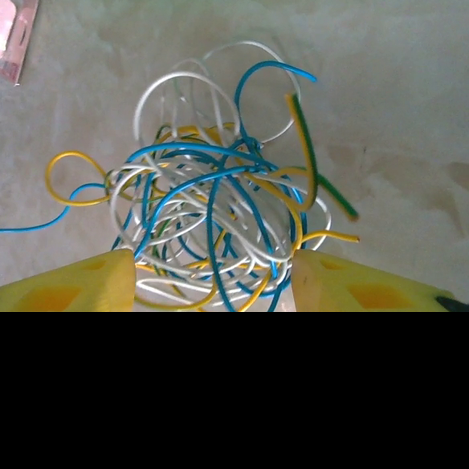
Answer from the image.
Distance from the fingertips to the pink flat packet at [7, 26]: 33.5 cm.
